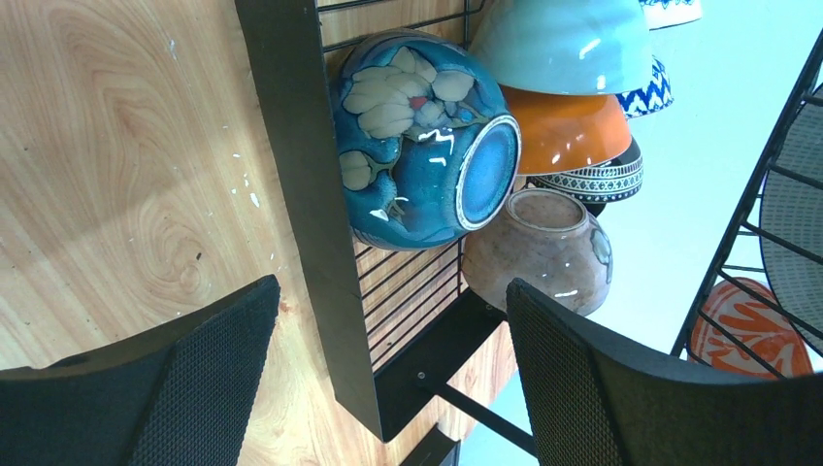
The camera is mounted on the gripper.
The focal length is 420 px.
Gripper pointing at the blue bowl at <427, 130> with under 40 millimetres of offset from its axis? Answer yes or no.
yes
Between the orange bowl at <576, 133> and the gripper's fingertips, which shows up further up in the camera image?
The orange bowl at <576, 133> is further up in the camera image.
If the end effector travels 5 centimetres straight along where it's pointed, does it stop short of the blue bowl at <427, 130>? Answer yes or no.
yes
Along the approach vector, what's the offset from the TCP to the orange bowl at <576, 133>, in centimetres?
About 13.7 centimetres, forward only.
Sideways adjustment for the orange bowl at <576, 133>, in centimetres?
Estimate: 11.2 centimetres right.
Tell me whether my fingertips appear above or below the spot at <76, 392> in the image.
In the image, the fingertips are above the spot at <76, 392>.
